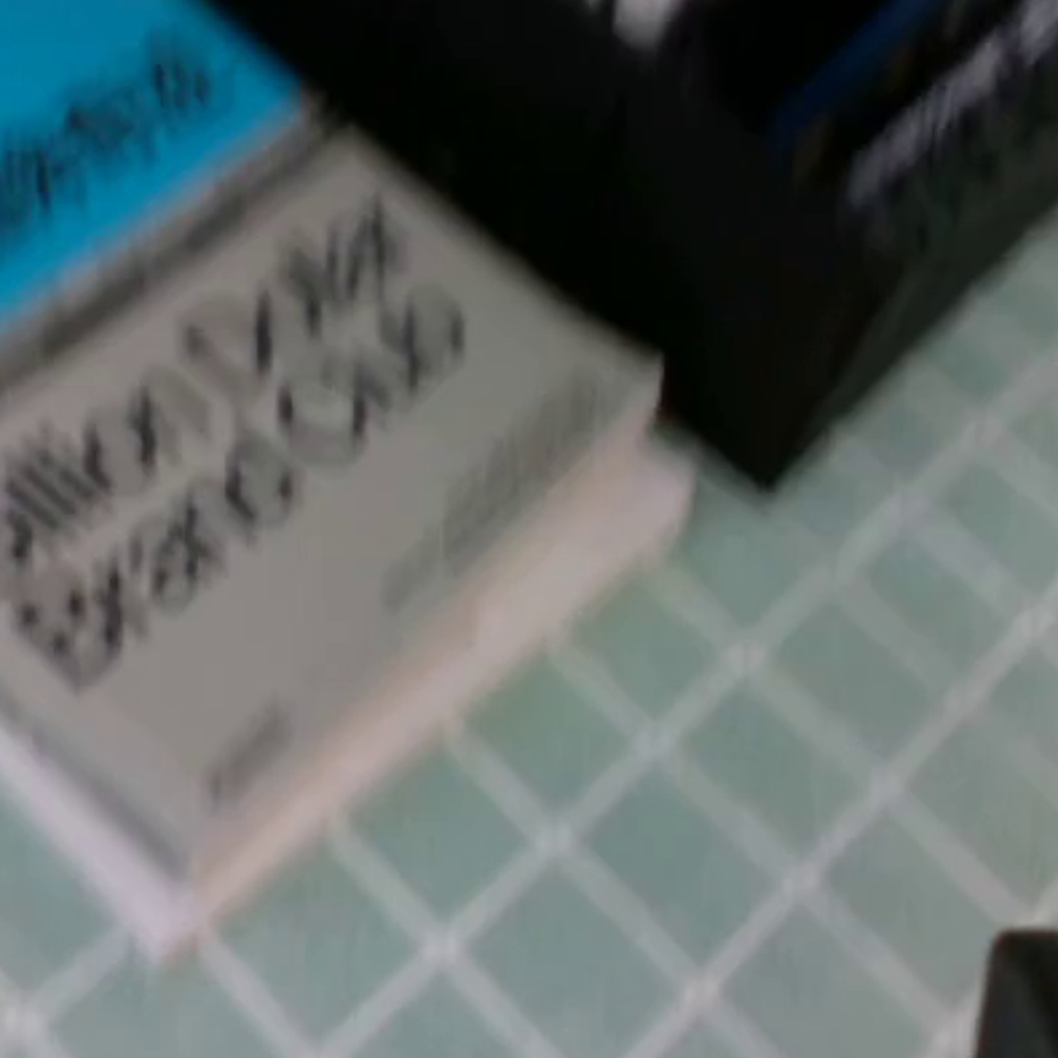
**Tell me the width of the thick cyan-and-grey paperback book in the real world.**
I'd estimate 11.1 cm.

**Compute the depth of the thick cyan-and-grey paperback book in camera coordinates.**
About 35.5 cm.

